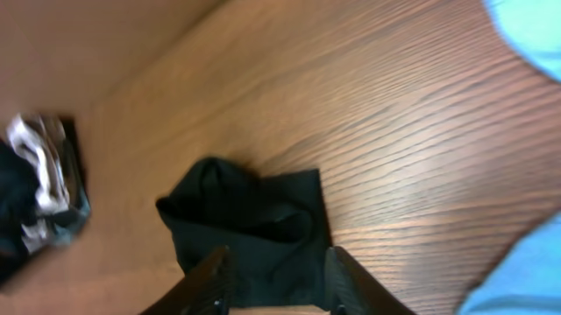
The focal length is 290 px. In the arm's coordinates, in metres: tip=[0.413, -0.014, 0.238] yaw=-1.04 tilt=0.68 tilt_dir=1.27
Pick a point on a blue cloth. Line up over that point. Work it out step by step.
Blue cloth: at (519, 291)
Where the gripper would land: (387, 199)
Offset right in the picture ≈ 0.109 m
Offset up in the picture ≈ -0.075 m
Picture right, in the arm's axes = (cos(yaw), sin(yaw)) = (cos(-1.04), sin(-1.04)) = (0.506, -0.862)
Picture up, in the arm's axes = (-sin(yaw), cos(yaw)) = (0.862, 0.506)
Move = offset right × picture right + offset up × picture up = 0.109 × (0.506, -0.862) + (-0.075) × (0.862, 0.506) = (-0.009, -0.132) m
Target = tip + move = (0.413, -0.014) + (-0.009, -0.132) = (0.404, -0.146) m
Distance to move = √((-0.009)² + (-0.132)²) = 0.132 m
Lined up before the move (within 0.02 m)? 0.132 ≥ 0.02, so no
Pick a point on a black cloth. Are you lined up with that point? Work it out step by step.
Black cloth: at (234, 209)
Where the gripper would land: (387, 199)
Offset right in the picture ≈ -0.184 m
Offset up in the picture ≈ -0.019 m
Picture right, in the arm's axes = (cos(yaw), sin(yaw)) = (cos(-1.04), sin(-1.04)) = (0.506, -0.862)
Picture up, in the arm's axes = (-sin(yaw), cos(yaw)) = (0.862, 0.506)
Move = offset right × picture right + offset up × picture up = -0.184 × (0.506, -0.862) + (-0.019) × (0.862, 0.506) = (-0.109, 0.149) m
Target = tip + move = (0.413, -0.014) + (-0.109, 0.149) = (0.304, 0.135) m
Distance to move = √((-0.109)² + 0.149²) = 0.185 m
Lined up (within 0.02 m)? 0.185 ≥ 0.02, so no
